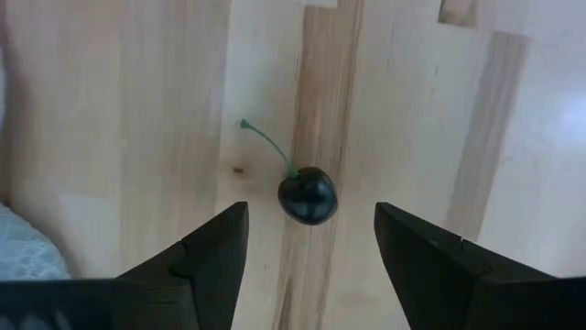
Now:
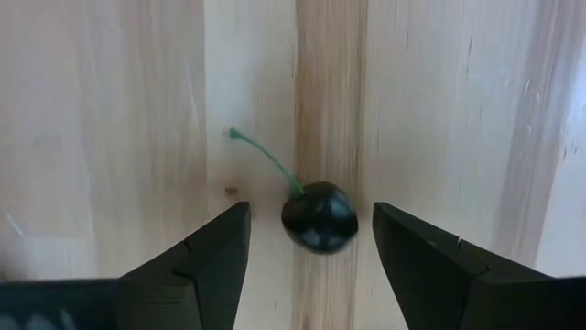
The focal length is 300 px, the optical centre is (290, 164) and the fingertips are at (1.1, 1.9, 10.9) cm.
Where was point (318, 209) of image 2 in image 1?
[308, 188]
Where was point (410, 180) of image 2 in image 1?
[383, 168]
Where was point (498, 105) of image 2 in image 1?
[455, 119]
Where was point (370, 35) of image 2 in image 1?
[359, 54]
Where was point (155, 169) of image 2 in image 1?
[176, 149]
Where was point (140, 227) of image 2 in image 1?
[160, 196]
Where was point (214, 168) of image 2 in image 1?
[226, 150]
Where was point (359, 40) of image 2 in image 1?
[350, 58]
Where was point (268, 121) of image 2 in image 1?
[273, 114]
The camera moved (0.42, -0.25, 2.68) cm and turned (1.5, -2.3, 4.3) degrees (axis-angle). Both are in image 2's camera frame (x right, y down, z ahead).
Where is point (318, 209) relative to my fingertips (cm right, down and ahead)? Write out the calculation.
In image 1: (308, 188)
Lens distortion: small
With the camera's turn undone = (308, 188) rotated by (-1.5, 2.3, -4.3) degrees = (322, 194)
Shift in y = 194 − 209 = -15 px
Pixels from centre = 194 − 164 = 30 px
Depth = (focal length × move down − pixels from centre × move ahead) ÷ shift = (300 × (-0.25) − 30 × 2.68) ÷ (-15) = (-75 − 80.4) ÷ (-15) = -155.4 ÷ (-15) = 10.4 cm
Right of the camera = (x − centre x) × depth ÷ focal length = (318 − 290) × 10.4 ÷ 300 = 1.0 cm
Down from the camera = (y − centre y) × depth ÷ focal length = (209 − 164) × 10.4 ÷ 300 = 1.6 cm
Offset = (right, down, depth) − fingertips = (1.0, 1.6, 10.4) − (1.1, 1.9, 10.9) = (-0.1, -0.3, -0.5) cm
Between the fingers? yes
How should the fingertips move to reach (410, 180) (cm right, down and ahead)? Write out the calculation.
In image 1: (383, 168)
Lens distortion: small, but the parallax is too slight for a reliable depth
Estimated depth ≈ 11.4 cm
Right of the camera = (x − centre x) × depth ÷ focal length = (410 − 290) × 11.4 ÷ 300 = 4.6 cm
Down from the camera = (y − centre y) × depth ÷ focal length = (180 − 164) × 11.4 ÷ 300 = 0.6 cm
Offset = (right, down, depth) − fingertips = (4.6, 0.6, 11.4) − (1.1, 1.9, 10.9) = (3.5, -1.3, 0.5) cm
Between the fingers? maybe
